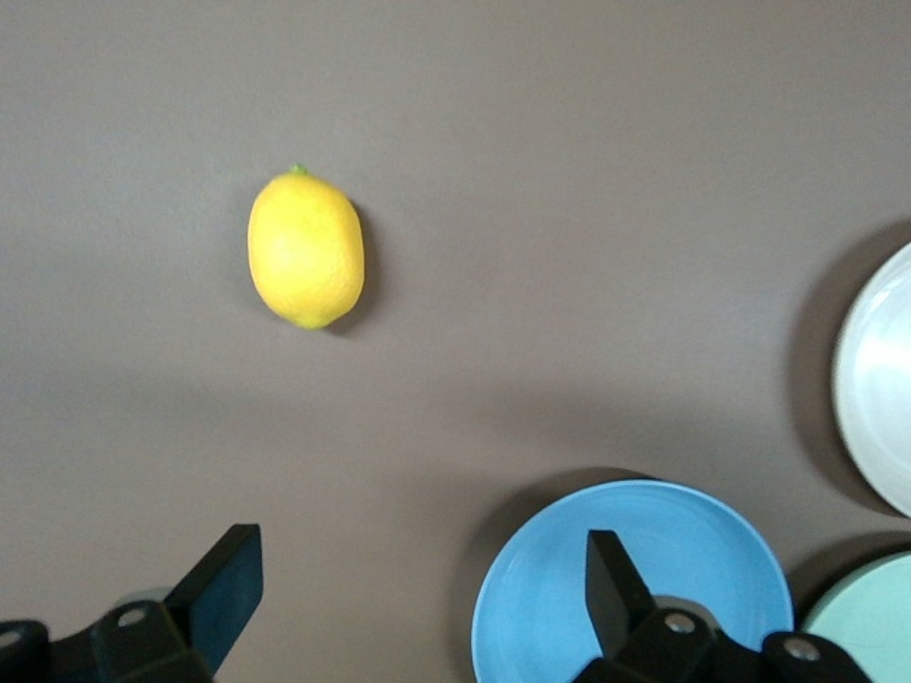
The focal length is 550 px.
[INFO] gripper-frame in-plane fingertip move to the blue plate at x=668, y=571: right by 14.3 cm, down by 9.7 cm
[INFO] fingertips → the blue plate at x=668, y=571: 24.9 cm
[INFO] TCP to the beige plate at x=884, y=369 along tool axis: 18.2 cm
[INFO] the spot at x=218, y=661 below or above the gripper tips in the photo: below
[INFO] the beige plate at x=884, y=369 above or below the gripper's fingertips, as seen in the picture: above
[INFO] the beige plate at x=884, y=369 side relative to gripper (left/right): right
